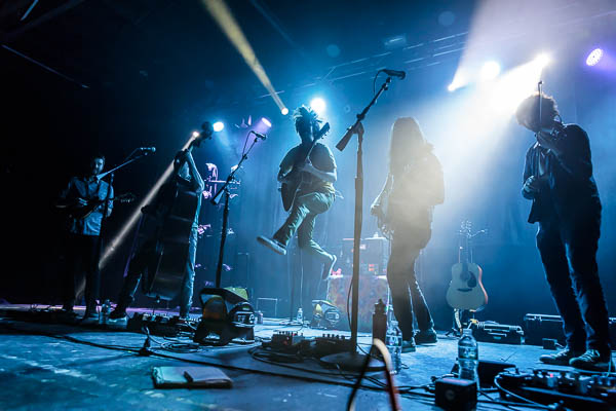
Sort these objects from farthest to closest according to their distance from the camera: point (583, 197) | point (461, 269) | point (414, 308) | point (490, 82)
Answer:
point (490, 82) > point (461, 269) > point (414, 308) > point (583, 197)

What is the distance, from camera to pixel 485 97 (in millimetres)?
7746

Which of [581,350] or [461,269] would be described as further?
[461,269]

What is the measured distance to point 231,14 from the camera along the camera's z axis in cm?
697

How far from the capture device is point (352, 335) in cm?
233

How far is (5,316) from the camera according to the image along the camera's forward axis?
4.46 m

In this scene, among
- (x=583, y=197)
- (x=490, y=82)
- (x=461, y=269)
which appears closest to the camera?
(x=583, y=197)

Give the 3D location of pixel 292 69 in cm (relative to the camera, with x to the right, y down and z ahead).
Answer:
(-42, -359, 874)

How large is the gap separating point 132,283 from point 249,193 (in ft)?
20.8

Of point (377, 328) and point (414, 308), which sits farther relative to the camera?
point (414, 308)

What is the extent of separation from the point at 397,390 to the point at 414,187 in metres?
2.22

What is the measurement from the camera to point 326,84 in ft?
28.6

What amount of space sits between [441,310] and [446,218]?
2044 mm

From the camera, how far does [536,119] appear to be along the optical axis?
9.82 feet

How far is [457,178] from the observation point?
25.3 feet

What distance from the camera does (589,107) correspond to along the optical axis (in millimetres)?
6449

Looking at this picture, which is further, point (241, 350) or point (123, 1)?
point (123, 1)

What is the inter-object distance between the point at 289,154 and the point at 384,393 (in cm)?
331

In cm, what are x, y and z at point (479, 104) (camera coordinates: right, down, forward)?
(405, -238, 780)

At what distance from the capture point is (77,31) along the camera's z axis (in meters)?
6.78

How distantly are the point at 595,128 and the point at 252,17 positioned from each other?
23.6 ft

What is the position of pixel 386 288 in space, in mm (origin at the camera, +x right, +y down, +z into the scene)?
(1320, 1389, 5570)

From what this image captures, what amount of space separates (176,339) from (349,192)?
653 cm
